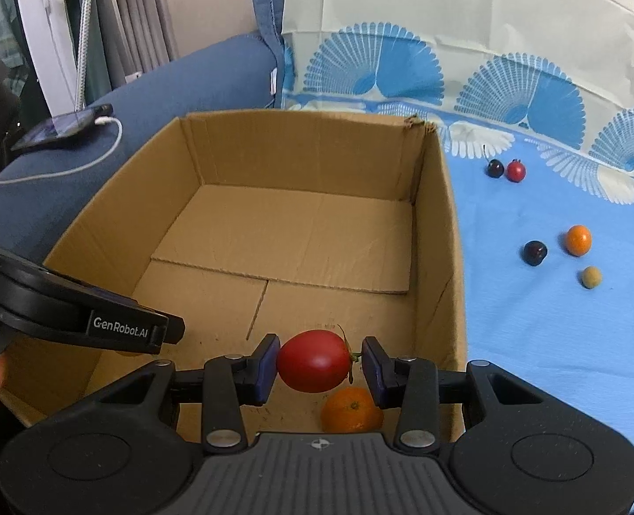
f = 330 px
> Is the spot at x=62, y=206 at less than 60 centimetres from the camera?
Yes.
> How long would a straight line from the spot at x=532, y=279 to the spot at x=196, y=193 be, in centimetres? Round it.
41 centimetres.
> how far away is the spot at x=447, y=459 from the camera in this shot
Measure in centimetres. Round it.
5 centimetres.
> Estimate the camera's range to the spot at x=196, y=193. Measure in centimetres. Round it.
39 centimetres.
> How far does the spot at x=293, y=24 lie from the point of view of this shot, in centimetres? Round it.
54 centimetres.
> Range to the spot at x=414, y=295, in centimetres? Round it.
28 centimetres.
